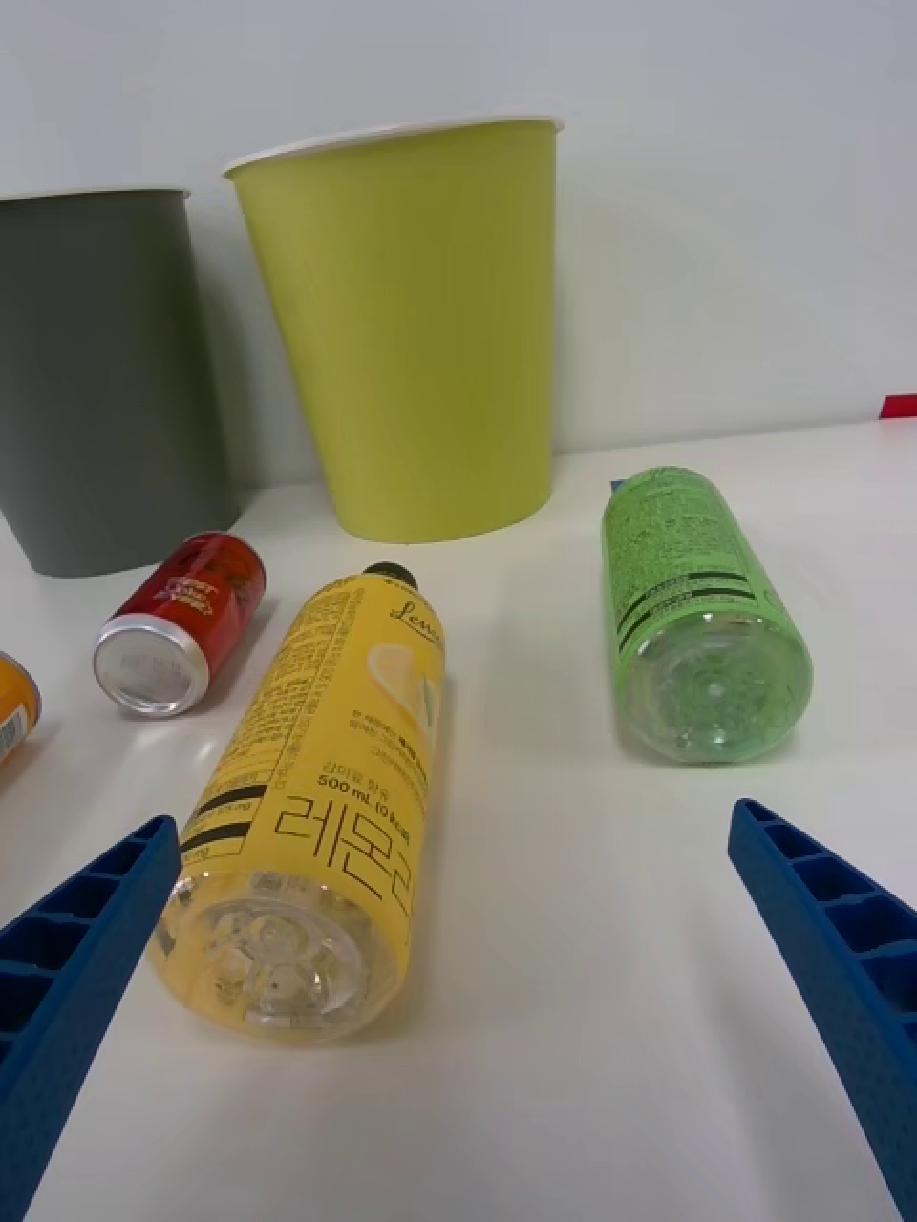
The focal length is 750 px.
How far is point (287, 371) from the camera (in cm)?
60.5
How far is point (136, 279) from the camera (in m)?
0.45
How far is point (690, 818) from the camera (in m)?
0.24
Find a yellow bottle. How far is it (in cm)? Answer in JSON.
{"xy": [297, 884], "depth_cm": 16.6}
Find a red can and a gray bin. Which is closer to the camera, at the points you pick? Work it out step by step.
Red can: at (180, 631), depth ≈ 32.6 cm
Gray bin: at (109, 422), depth ≈ 47.6 cm
Compare the depths: 32.6 < 47.6
Answer: red can
